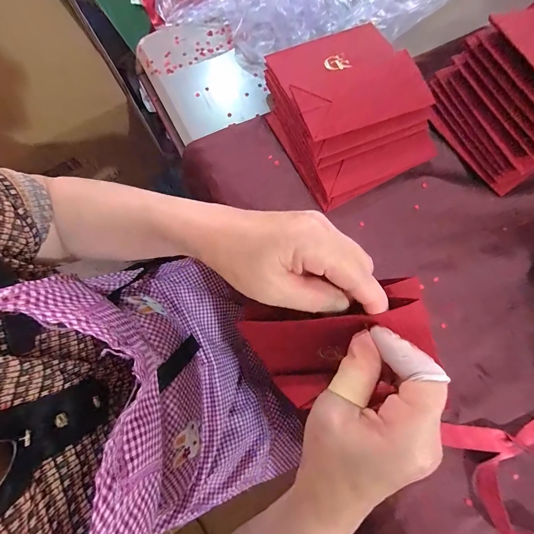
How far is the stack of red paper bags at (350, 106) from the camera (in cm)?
33.1
